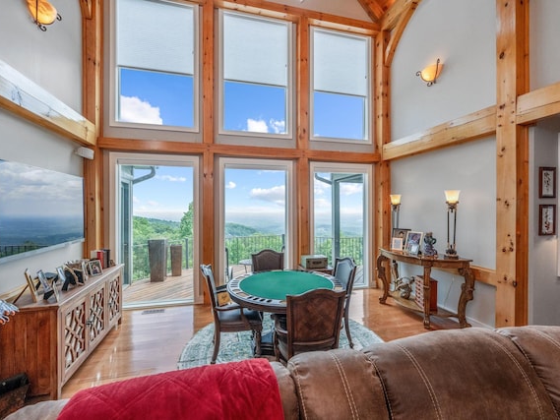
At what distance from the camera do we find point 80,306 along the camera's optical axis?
2.30 metres

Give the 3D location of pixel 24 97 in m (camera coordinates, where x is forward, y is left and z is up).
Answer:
(2.23, 2.23, 0.97)

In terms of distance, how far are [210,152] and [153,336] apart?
104 inches

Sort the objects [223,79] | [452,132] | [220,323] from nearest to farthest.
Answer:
1. [220,323]
2. [452,132]
3. [223,79]

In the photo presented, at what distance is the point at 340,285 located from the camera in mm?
2657

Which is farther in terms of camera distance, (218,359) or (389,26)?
(389,26)

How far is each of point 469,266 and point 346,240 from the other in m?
2.00

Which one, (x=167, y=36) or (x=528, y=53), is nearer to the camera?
(x=528, y=53)

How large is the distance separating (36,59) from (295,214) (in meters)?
3.73

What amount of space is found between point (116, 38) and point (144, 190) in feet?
7.47

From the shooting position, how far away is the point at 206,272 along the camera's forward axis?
2410 mm

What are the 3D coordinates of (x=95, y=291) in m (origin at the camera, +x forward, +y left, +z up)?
(2.61, 1.86, -0.83)

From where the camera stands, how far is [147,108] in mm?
3983

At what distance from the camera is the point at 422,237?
3711 mm

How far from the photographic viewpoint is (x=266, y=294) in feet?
7.59

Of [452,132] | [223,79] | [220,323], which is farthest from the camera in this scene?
[223,79]

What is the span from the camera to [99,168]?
3773 millimetres

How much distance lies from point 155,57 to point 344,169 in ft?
11.8

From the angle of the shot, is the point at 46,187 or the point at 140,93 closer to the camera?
the point at 46,187

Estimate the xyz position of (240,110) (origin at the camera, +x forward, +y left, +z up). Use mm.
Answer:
(4370, 666, 1669)

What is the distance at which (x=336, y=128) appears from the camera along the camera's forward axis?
485 cm

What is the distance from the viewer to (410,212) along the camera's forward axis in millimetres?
4481

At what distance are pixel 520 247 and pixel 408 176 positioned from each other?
201 cm
